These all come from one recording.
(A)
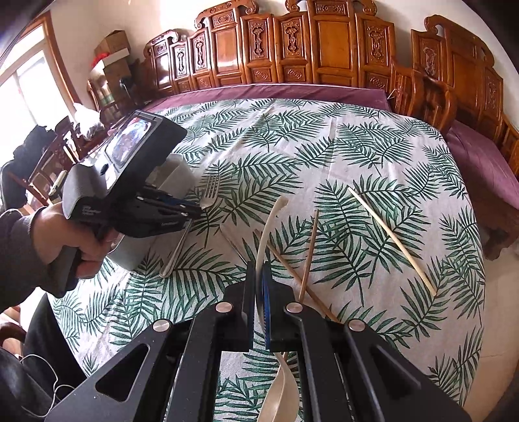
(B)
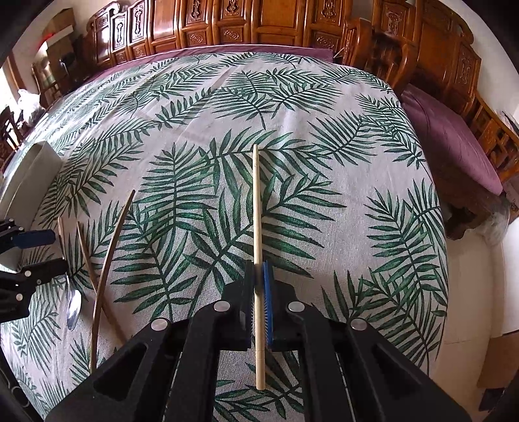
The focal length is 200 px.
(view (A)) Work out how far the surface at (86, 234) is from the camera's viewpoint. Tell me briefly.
The camera is 11.7 centimeters from the surface at (86, 234).
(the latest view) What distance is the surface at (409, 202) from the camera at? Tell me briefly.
Looks like 15.1 centimeters.
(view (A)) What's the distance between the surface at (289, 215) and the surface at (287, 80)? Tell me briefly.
About 110.1 centimeters apart.
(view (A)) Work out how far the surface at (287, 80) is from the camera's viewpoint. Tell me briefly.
Depth: 98.1 centimeters.
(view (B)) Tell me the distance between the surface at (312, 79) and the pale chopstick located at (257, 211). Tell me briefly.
My estimate is 26.5 centimeters.
